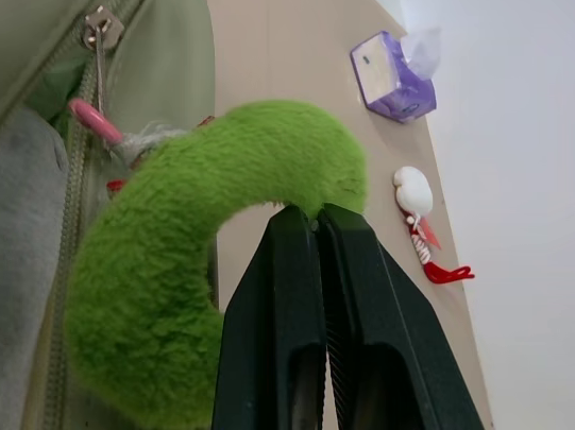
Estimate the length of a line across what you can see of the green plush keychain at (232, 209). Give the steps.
Actual size ~ 7.6 cm
Edges: (100, 396), (308, 104)
Apparent size = sqrt((308 - 100)**2 + (396 - 104)**2) = 359 px
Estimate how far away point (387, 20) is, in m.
0.743
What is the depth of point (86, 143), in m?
0.113
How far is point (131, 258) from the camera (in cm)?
7.9
